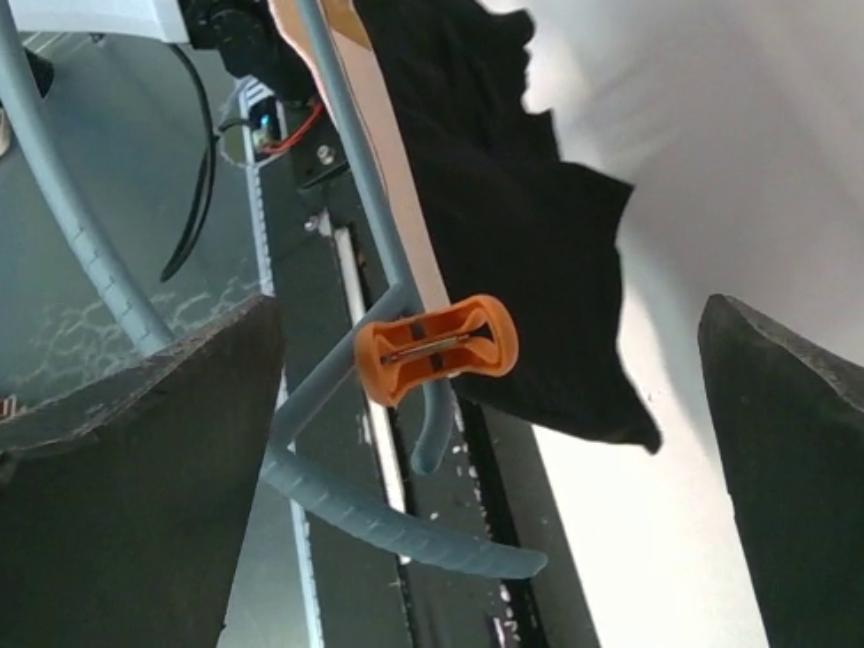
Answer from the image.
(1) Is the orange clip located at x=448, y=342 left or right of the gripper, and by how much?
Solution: 0.9 cm to the left
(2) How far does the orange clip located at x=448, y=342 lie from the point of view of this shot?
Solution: Approximately 15.8 cm
